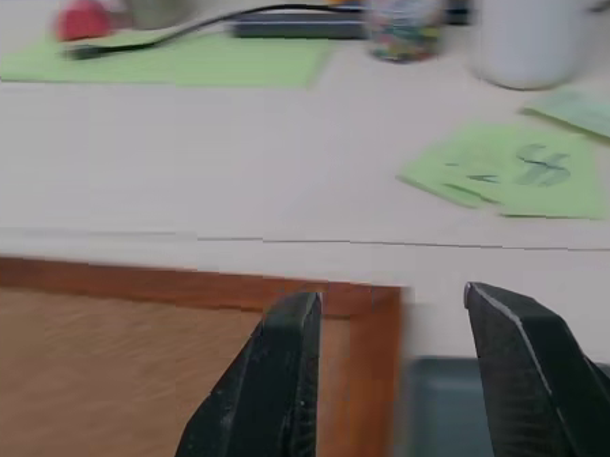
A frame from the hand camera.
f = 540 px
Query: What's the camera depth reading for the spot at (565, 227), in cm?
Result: It's about 25.3 cm away.
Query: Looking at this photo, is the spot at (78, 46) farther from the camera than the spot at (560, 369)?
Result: yes
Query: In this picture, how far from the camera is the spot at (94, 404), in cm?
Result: Maybe 19.0 cm.
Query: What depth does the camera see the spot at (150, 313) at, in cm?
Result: That's 22.0 cm.
